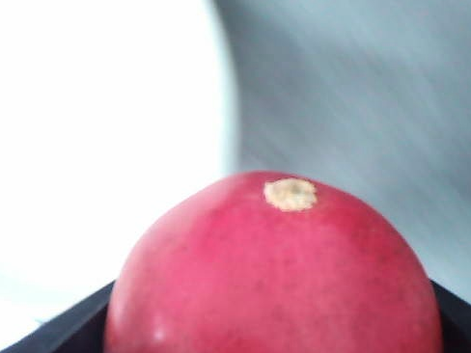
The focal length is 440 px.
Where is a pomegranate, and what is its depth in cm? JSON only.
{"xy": [270, 298], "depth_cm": 7.9}
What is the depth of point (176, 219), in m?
0.095
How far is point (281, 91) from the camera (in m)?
0.183
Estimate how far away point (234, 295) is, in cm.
8.0
